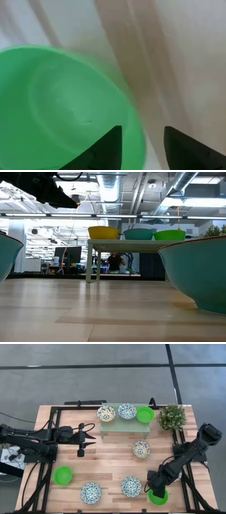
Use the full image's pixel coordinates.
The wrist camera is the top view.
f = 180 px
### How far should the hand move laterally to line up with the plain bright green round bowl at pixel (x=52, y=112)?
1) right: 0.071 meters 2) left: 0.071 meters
2

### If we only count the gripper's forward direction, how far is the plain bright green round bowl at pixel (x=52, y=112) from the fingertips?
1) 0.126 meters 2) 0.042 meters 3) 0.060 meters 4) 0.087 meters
2

